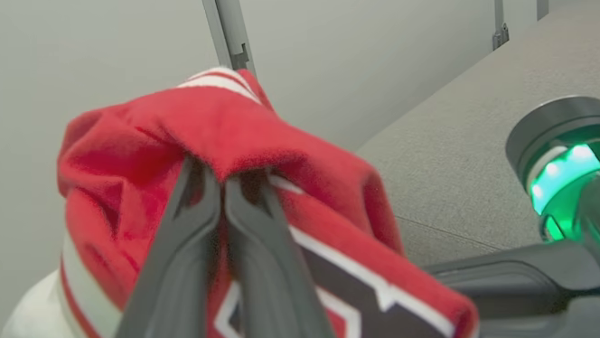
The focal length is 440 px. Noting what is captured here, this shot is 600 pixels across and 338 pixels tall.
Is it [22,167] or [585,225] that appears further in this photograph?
[22,167]

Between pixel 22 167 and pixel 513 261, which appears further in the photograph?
pixel 22 167

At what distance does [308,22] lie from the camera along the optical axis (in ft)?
2.930

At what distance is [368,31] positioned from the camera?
3.411 ft

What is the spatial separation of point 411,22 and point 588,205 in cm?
111.1

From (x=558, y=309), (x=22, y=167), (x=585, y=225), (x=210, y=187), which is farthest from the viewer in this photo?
(x=22, y=167)

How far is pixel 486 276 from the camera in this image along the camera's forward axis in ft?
0.405

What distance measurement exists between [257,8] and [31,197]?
0.499m

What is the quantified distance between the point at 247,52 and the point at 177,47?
15.2cm

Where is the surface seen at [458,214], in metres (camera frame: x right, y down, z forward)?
(0.168, 0.047, 0.512)

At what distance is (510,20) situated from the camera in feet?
4.747

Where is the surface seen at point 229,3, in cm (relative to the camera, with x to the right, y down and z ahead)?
(-12.1, -29.2, 74.3)

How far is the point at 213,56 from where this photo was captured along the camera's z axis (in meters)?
0.739

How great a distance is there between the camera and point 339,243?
3.26 inches

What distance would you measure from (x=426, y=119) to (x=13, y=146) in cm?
59.0

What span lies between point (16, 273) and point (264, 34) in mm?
567

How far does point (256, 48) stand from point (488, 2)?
998 millimetres

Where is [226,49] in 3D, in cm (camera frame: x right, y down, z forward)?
(-13.0, -21.3, 76.1)

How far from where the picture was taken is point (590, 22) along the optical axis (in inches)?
35.58

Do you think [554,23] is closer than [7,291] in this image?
No

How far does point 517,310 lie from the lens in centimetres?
12.2

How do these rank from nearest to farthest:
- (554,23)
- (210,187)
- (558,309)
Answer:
(210,187), (558,309), (554,23)

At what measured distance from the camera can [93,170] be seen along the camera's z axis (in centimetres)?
10.2
